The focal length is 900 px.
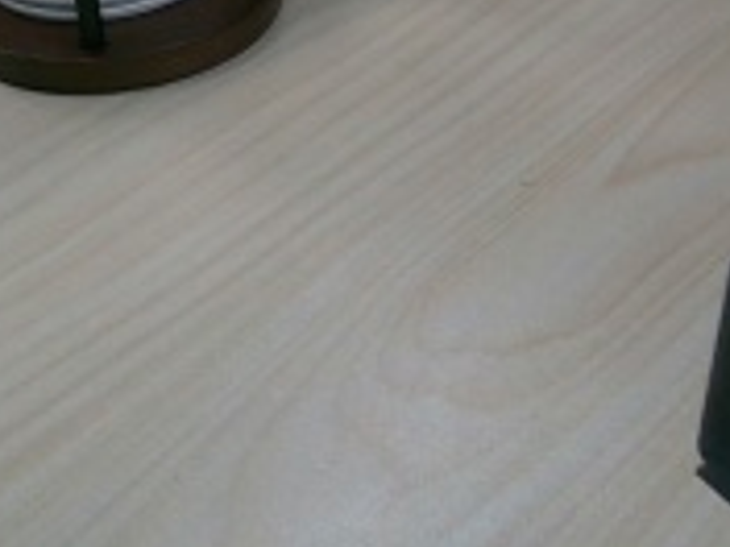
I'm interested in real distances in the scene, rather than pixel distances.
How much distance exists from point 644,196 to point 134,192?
0.119 meters

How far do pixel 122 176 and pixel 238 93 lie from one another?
4.6 cm

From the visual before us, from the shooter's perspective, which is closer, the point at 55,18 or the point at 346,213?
the point at 346,213

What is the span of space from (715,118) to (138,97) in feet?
0.494

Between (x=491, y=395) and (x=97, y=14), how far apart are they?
5.69 inches

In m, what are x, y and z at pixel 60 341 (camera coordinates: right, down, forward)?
(-0.062, 0.014, 0.178)

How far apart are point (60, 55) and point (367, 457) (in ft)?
0.474

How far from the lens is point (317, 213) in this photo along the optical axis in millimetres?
212

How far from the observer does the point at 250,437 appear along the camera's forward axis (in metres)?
0.165

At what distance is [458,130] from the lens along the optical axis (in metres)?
0.238

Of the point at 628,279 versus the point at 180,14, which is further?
the point at 180,14

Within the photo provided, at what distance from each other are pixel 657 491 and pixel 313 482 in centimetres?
5.7

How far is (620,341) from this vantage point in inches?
7.41

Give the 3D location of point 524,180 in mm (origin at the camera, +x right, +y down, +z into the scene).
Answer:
(37, -23, 225)

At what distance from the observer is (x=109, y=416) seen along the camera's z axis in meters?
0.166

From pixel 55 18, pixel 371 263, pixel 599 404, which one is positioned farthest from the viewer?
pixel 55 18

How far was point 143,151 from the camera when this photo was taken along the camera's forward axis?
0.744 feet

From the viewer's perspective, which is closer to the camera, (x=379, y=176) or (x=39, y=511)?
(x=39, y=511)

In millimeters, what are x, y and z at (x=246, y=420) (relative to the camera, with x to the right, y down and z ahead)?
(-22, 27, 167)

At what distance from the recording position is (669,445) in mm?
171

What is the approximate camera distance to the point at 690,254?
0.208 m

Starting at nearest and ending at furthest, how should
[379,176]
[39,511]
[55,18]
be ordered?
1. [39,511]
2. [379,176]
3. [55,18]

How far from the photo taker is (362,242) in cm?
20.5
